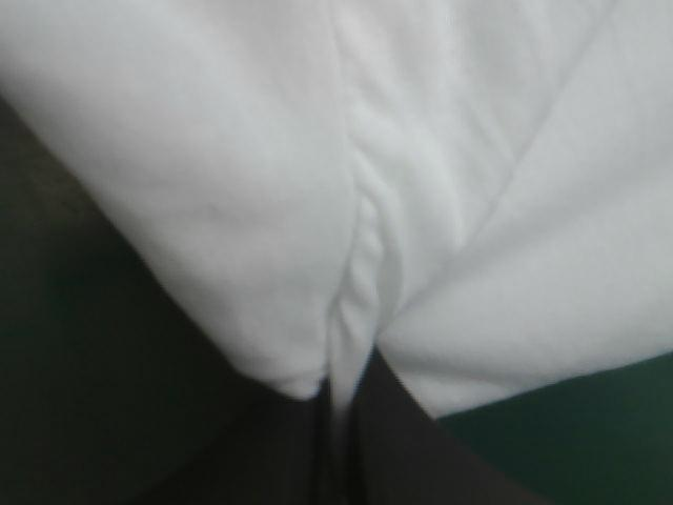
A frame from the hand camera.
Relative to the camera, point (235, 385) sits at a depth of 108 millimetres.
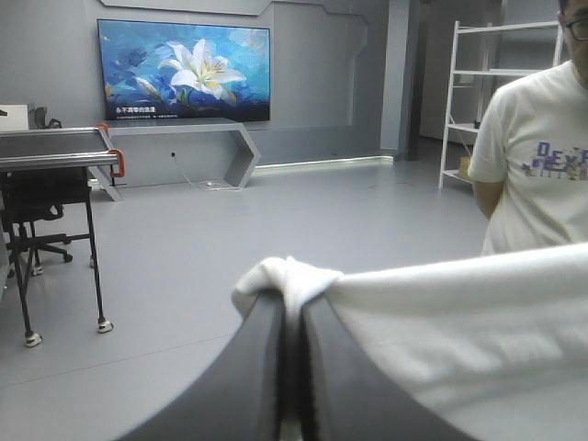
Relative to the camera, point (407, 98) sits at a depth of 5425 millimetres.
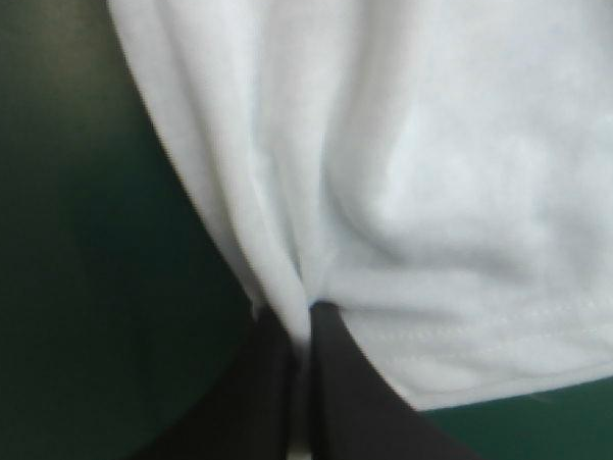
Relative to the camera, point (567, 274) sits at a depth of 107 millimetres.
